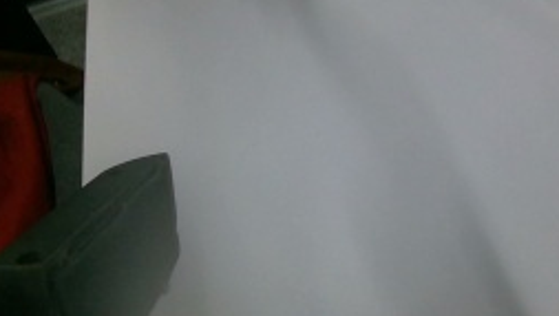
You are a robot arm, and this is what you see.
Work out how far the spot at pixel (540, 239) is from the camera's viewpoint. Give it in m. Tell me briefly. Roughly 0.143 metres.
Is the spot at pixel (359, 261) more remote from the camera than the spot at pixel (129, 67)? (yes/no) No
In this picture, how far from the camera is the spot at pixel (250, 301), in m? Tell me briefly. Somewhere near 0.158 metres.
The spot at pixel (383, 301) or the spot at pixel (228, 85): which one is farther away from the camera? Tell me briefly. The spot at pixel (228, 85), by depth.
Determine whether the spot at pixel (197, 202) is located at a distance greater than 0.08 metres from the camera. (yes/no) Yes
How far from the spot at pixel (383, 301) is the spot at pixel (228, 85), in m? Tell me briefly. It comes to 0.107 metres.
